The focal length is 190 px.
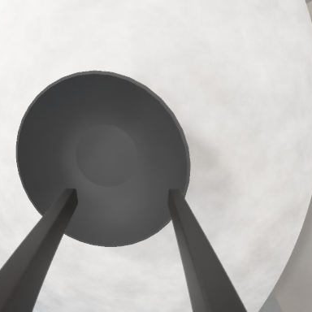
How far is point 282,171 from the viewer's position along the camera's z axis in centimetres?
22.2

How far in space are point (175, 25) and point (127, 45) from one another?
0.196 ft

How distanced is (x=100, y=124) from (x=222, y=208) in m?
0.19

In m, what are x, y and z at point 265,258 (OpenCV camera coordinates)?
(0.199, 0.180, 0.263)

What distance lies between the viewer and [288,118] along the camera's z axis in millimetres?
204

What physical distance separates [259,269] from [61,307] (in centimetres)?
46.1

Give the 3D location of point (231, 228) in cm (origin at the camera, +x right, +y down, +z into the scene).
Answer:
(11.2, 10.4, 24.5)

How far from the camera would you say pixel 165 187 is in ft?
0.64

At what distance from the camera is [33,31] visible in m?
0.18

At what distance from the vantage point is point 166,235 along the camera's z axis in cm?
24.8

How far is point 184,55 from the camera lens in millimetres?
189

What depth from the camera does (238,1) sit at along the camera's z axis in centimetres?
16.7

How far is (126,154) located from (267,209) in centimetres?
21.6

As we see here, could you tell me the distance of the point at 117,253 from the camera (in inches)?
10.19

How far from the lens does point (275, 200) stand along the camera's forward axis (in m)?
0.23

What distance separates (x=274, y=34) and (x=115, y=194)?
0.966 feet

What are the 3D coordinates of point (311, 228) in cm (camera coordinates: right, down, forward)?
(46.6, 21.0, 39.7)
